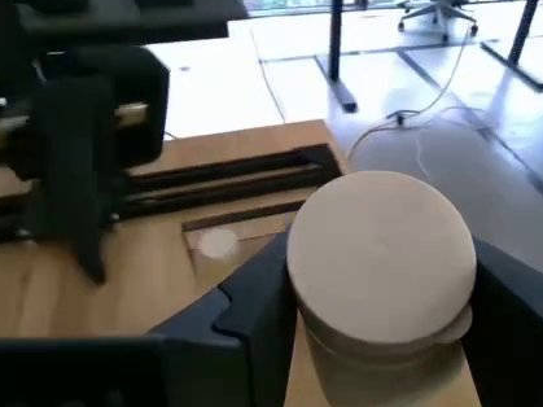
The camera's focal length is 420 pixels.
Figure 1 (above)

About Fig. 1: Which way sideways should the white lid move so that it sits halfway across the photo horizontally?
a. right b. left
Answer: b
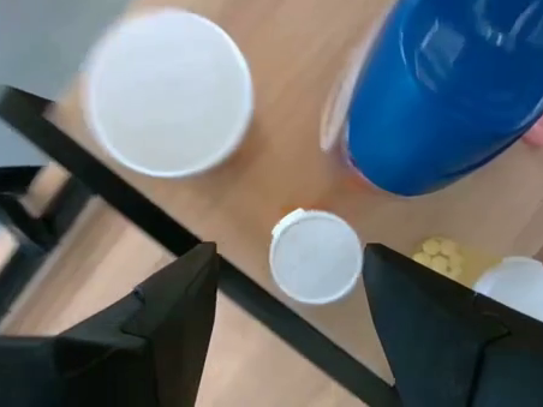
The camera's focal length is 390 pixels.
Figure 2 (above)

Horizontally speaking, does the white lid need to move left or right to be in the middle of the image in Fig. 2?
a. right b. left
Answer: a
